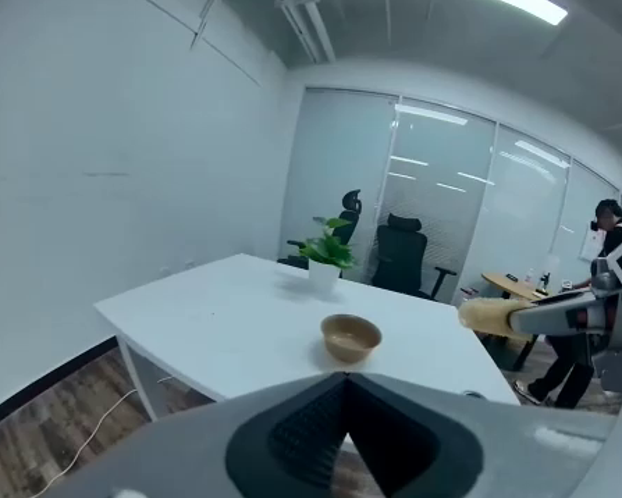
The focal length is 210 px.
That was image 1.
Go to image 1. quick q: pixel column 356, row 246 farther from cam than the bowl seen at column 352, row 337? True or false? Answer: true
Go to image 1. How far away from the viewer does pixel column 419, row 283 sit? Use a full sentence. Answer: Pixel column 419, row 283 appears at a camera distance of 6 feet.
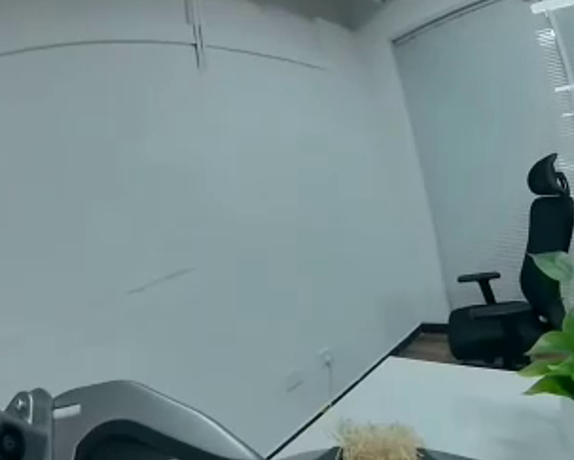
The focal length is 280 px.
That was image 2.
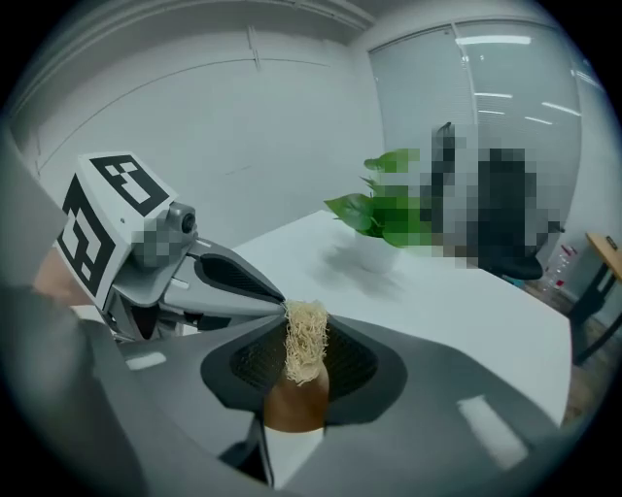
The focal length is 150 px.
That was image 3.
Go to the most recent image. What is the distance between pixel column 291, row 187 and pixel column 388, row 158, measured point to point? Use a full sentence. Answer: The distance separating pixel column 291, row 187 and pixel column 388, row 158 is roughly 4 feet.
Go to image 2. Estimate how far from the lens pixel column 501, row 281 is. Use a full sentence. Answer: The distance from the camera to pixel column 501, row 281 is 5 feet.
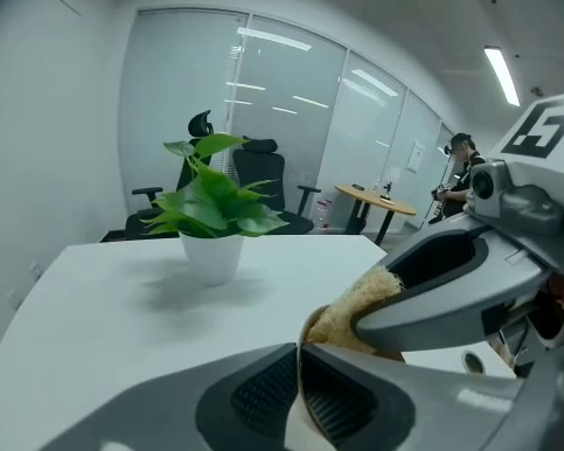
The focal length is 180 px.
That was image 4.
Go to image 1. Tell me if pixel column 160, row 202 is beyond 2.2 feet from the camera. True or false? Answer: true
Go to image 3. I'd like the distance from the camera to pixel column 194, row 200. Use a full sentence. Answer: The picture puts pixel column 194, row 200 at a depth of 3 feet.
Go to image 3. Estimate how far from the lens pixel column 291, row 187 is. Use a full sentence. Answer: The camera's distance to pixel column 291, row 187 comes out to 5 feet.
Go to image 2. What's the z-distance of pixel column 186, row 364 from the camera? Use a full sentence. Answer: Looking through the camera, pixel column 186, row 364 is about 4 feet away.
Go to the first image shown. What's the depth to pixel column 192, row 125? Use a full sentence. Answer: Looking through the camera, pixel column 192, row 125 is about 5 feet away.
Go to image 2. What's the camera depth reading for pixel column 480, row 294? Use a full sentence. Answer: Seen from the camera, pixel column 480, row 294 lies at a depth of 5 feet.
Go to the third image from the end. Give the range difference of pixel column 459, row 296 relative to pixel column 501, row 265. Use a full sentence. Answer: Relative to pixel column 501, row 265, pixel column 459, row 296 is further back by 1 foot.
